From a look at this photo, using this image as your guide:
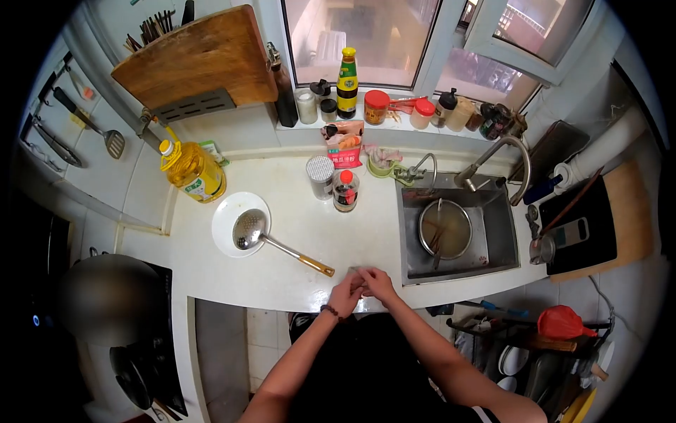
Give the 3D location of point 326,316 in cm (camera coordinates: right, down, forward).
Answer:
(-2.8, 24.6, 46.7)

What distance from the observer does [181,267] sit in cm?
71.0

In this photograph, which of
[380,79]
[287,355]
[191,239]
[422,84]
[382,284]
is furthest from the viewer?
[380,79]

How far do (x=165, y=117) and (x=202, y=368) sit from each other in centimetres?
103.5

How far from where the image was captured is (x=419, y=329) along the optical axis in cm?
40.7

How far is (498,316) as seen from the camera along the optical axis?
983mm

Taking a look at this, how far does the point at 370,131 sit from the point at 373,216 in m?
0.302

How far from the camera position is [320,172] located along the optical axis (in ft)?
2.095

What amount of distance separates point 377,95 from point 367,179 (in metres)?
0.319

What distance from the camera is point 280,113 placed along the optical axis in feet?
2.095

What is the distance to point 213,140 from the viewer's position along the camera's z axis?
741mm

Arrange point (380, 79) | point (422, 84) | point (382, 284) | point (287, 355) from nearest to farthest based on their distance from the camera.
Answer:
point (287, 355) → point (382, 284) → point (422, 84) → point (380, 79)

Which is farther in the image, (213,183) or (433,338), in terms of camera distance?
(213,183)

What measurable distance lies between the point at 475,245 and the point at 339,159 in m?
0.785

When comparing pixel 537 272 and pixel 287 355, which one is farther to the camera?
pixel 537 272

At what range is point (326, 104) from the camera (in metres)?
0.659

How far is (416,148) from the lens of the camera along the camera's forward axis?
0.760 metres

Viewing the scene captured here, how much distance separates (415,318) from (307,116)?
0.672m

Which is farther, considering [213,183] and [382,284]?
[213,183]

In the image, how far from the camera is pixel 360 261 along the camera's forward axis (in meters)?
0.730

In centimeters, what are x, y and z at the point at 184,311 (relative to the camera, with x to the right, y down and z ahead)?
(-64.6, 41.9, 67.1)

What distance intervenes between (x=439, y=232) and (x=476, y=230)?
0.266 meters

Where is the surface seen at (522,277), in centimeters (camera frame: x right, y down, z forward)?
(84.1, 31.2, 69.6)
